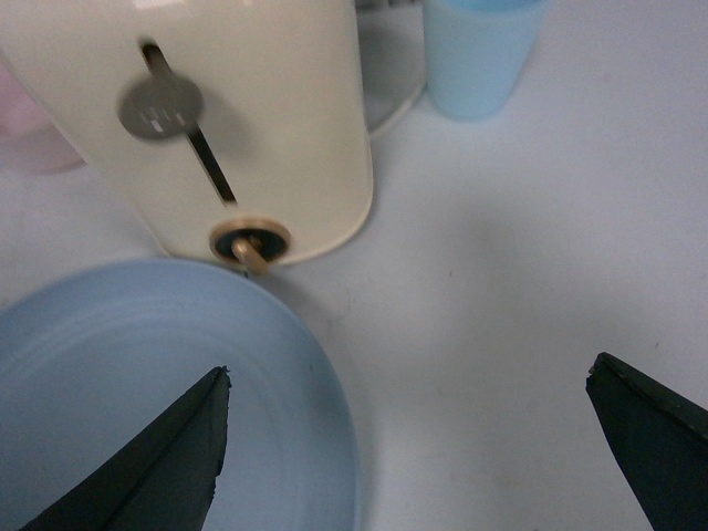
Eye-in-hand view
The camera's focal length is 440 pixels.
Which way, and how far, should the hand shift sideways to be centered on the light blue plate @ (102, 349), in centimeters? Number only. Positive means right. -15.4
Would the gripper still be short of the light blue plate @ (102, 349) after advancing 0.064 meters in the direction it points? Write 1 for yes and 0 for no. 1
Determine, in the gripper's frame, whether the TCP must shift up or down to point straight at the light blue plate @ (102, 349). down
